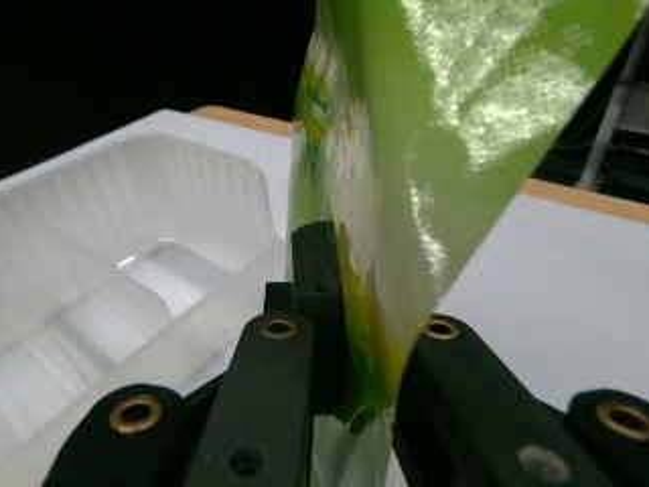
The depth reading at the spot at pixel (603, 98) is 1480 mm.
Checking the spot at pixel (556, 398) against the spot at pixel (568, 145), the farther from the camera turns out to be the spot at pixel (568, 145).
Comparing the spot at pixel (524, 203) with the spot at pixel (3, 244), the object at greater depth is the spot at pixel (524, 203).
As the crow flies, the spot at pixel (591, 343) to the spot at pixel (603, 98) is 1521 mm.
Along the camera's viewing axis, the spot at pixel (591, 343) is 264 mm out.
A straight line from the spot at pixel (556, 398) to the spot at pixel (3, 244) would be 331 mm long.
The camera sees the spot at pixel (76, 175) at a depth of 286 mm.
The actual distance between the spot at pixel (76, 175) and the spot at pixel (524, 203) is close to 345 mm.
